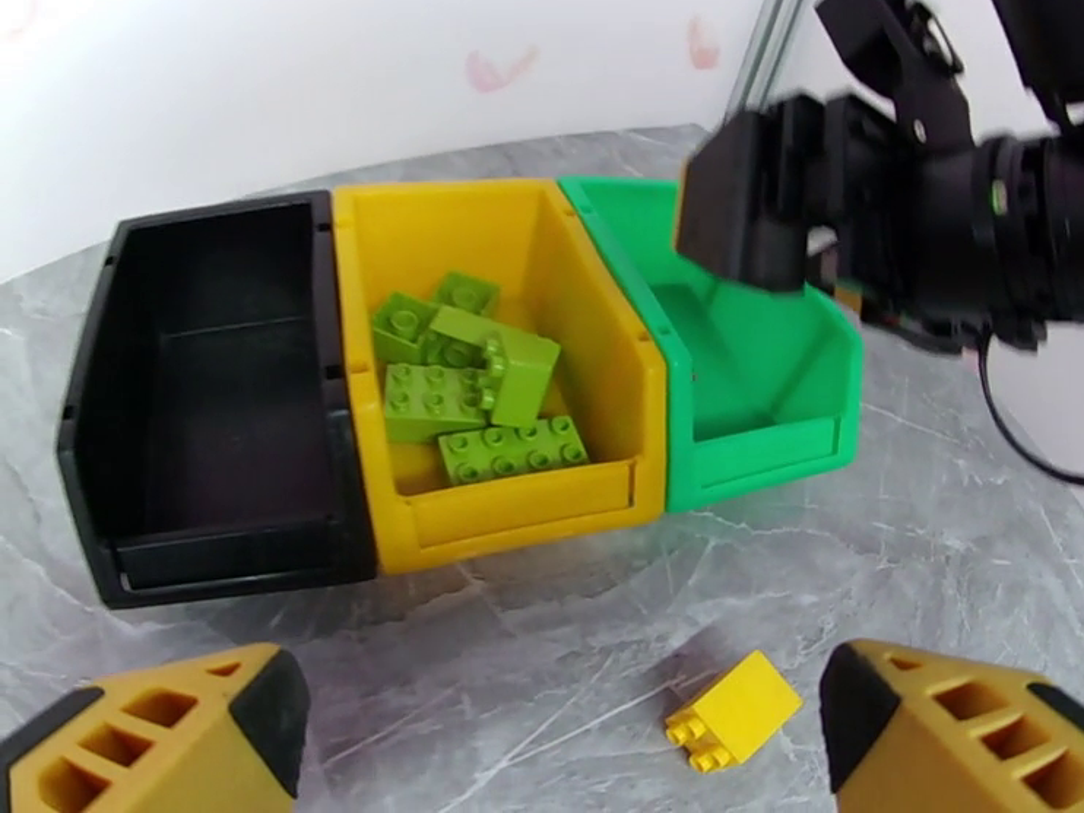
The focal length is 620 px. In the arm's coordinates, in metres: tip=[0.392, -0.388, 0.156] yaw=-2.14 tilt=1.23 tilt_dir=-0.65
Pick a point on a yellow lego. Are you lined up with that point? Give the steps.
Yellow lego: at (734, 708)
Going straight down, the gripper lands at: (492, 767)
Error right in the image ≈ 0.087 m
Error up in the image ≈ 0.019 m
Image right, in the arm's axes = (cos(yaw), sin(yaw)) = (cos(-2.14), sin(-2.14)) = (-0.539, -0.842)
Image up, in the arm's axes = (-sin(yaw), cos(yaw)) = (0.842, -0.539)
Move = error right × image right + error up × image up = 0.087 × (-0.539, -0.842) + 0.019 × (0.842, -0.539) = (-0.031, -0.083) m
Goal = tip + move = (0.392, -0.388) + (-0.031, -0.083) = (0.361, -0.471) m
Length of the move = √((-0.031)² + (-0.083)²) = 0.089 m
Lined up (within 0.02 m)? 0.089 ≥ 0.02, so no
